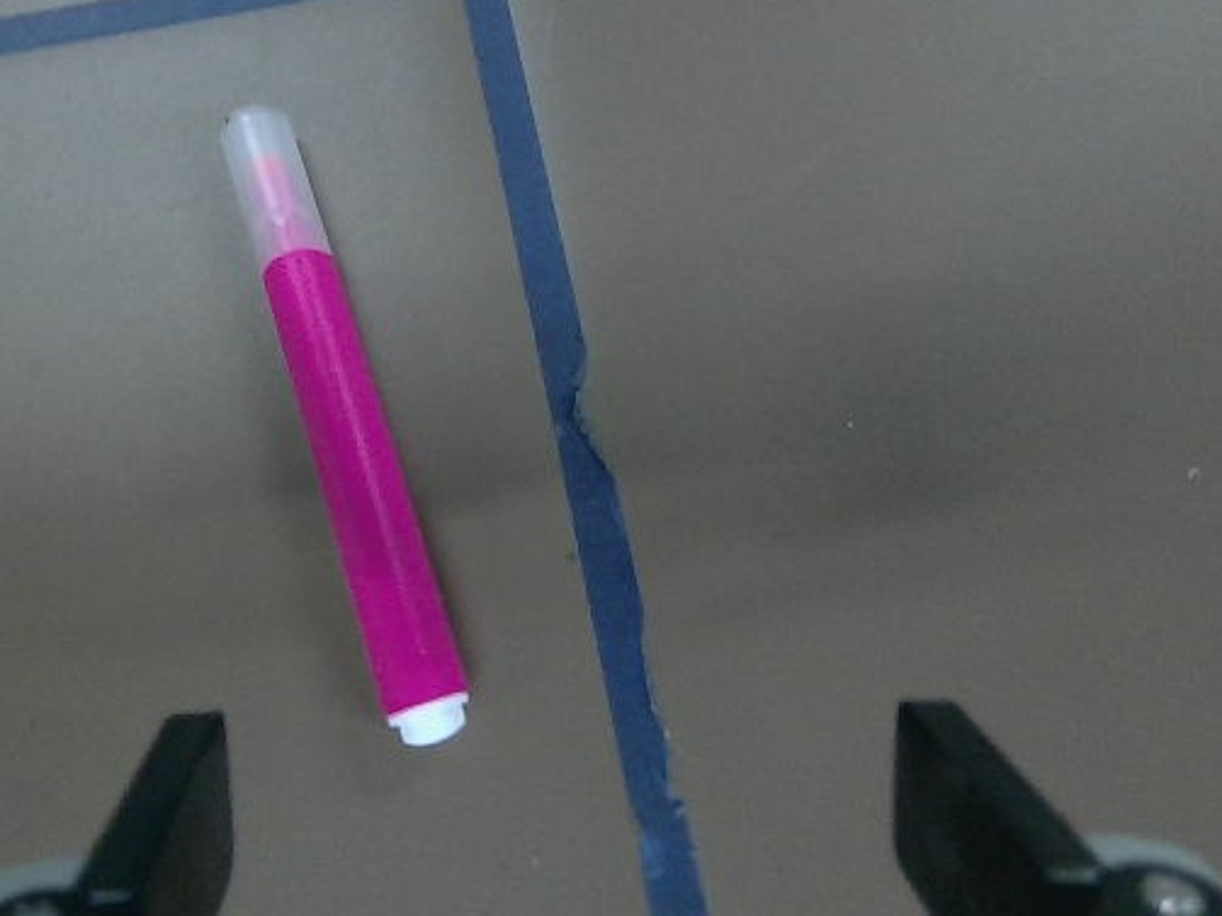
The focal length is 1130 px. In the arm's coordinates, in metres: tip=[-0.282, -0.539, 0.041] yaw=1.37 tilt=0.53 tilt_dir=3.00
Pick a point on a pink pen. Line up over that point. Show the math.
Pink pen: pixel (351, 455)
Spot straight below the gripper: (550, 758)
Error right in the image ~ -0.035 m
Error up in the image ~ 0.053 m
Image right, in the arm's axes = (cos(yaw), sin(yaw)) = (cos(1.37), sin(1.37)) = (0.199, 0.980)
Image up, in the arm's axes = (-sin(yaw), cos(yaw)) = (-0.980, 0.199)
Move = error right * image right + error up * image up = -0.035 * (0.199, 0.980) + 0.053 * (-0.980, 0.199) = (-0.059, -0.024) m
Target = tip + move = (-0.282, -0.539) + (-0.059, -0.024) = (-0.341, -0.563) m
Distance to move = sqrt((-0.059)**2 + (-0.024)**2) = 0.064 m
Lined up already (within 0.02 m)? 0.064 >= 0.02, so no
